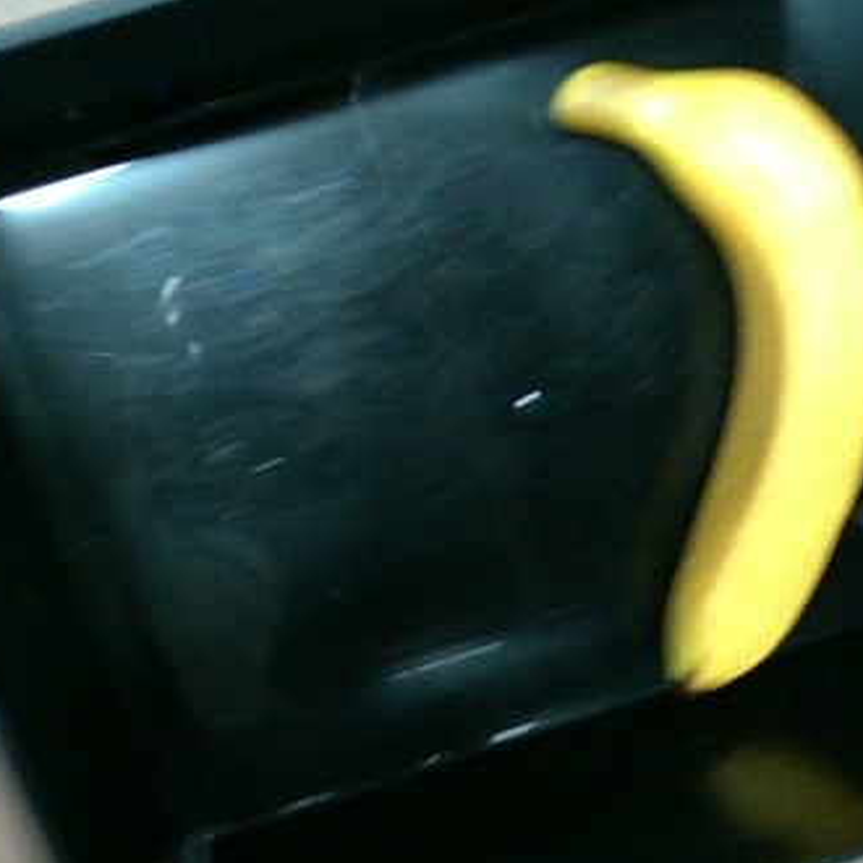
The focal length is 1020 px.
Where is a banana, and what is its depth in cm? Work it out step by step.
Location: (744, 147)
Edges: (698, 72), (808, 602)
Span in pixels = sqrt((808 - 698)**2 + (602 - 72)**2) = 541 px
Physical span ~ 15.9 cm
Depth = focal length * physical span / span in pixels = 1020 * 15.9 / 541 = 30.0 cm
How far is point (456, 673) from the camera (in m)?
0.34
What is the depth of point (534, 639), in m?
0.34
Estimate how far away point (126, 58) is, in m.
0.21
